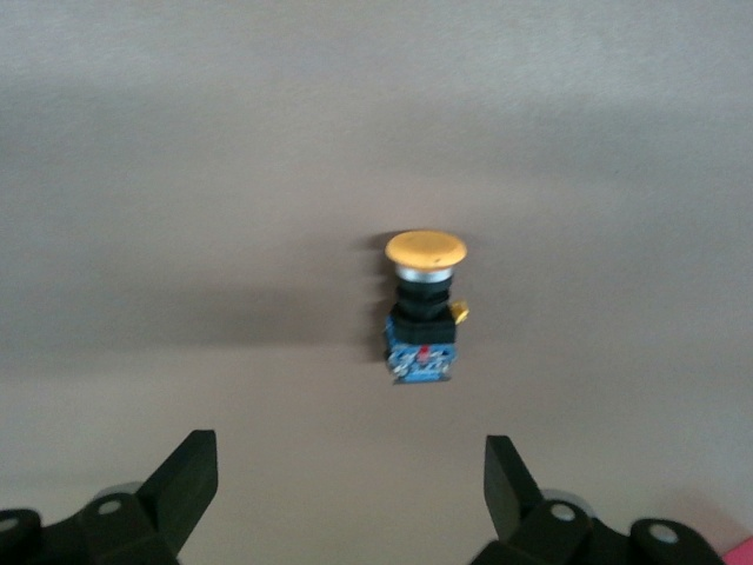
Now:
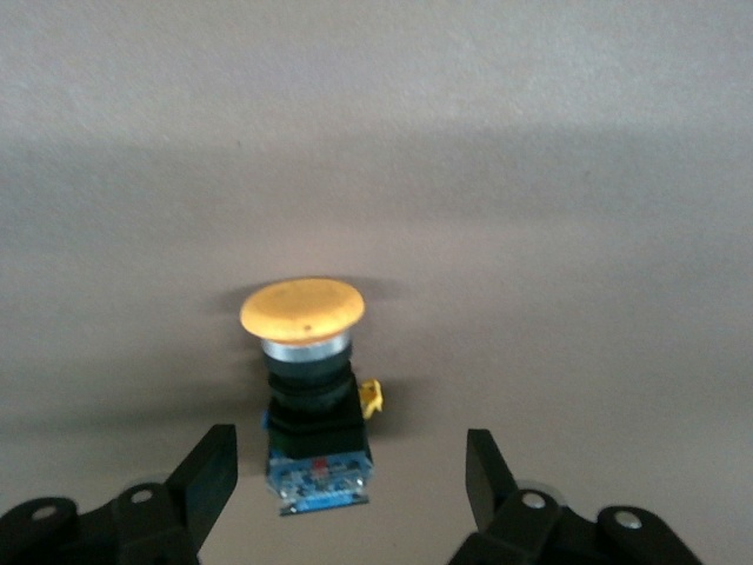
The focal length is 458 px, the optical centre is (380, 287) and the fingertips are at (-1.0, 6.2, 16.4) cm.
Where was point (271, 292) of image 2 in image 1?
[404, 237]
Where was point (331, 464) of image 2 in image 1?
[431, 351]
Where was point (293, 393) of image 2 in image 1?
[412, 303]
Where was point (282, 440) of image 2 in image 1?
[401, 333]
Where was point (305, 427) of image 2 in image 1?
[417, 325]
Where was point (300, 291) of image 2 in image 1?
[421, 238]
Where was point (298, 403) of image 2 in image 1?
[414, 309]
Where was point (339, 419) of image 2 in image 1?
[440, 322]
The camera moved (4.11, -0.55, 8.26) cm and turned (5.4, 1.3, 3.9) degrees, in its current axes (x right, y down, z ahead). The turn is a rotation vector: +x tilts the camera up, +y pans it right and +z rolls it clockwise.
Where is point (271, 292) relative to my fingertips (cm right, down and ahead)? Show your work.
Match in image 1: (404, 237)
Lens distortion: small
Corrected for the turn = (404, 237) rotated by (-5.4, -1.3, -3.9) degrees = (392, 279)
Shift in x = 392 - 271 = 121 px
Pixels from centre = 392 - 380 = 12 px
Depth = (focal length · move right - pixels from centre · move ahead) / shift = (458 · 4.11 - 12 · 8.26) / 121 = (1882.38 - 99.12) / 121 = 1783.26 / 121 = 14.7 cm
Right of the camera = (x - centre x) · depth / focal length = (271 - 380) · 14.7 / 458 = -3.5 cm
Down from the camera = (y - centre y) · depth / focal length = (292 - 287) · 14.7 / 458 = 0.2 cm
From the fingertips = (right, down, depth) - fingertips = (-3.5, 0.2, 14.7) - (-1.0, 6.2, 16.4) = (-2.5, -6.0, -1.7) cm
Would closing now pinch that exact spot? no
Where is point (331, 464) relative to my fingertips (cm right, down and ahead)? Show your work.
Match in image 1: (431, 351)
Lens distortion: small
Corrected for the turn = (431, 351) rotated by (-5.4, -1.3, -3.9) degrees = (427, 392)
Shift in x = 427 - 331 = 96 px
Pixels from centre = 427 - 380 = 47 px
Depth = (focal length · move right - pixels from centre · move ahead) / shift = (458 · 4.11 - 47 · 8.26) / 96 = (1882.38 - 388.22) / 96 = 1494.16 / 96 = 15.6 cm
Right of the camera = (x - centre x) · depth / focal length = (331 - 380) · 15.6 / 458 = -1.7 cm
Down from the camera = (y - centre y) · depth / focal length = (464 - 287) · 15.6 / 458 = 6.0 cm
From the fingertips = (right, down, depth) - fingertips = (-1.7, 6.0, 15.6) - (-1.0, 6.2, 16.4) = (-0.7, -0.2, -0.8) cm
Would closing now pinch that exact spot? yes
